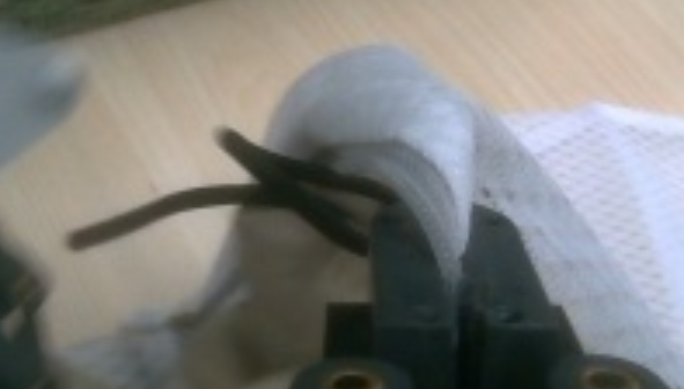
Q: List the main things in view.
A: Gripper jaws, pale fabric, dark cords, white mesh-like material, light wood-look surface
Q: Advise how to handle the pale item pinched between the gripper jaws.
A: Keep a gentle but firm grip and lift it slowly so the soft fabric doesn't slip or snag.
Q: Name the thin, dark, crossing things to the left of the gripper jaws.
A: Dark cords, possibly drawstrings
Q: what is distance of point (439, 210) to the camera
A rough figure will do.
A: Its depth is about 9 centimetres.
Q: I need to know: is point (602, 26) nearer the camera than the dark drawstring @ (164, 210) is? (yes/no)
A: No.
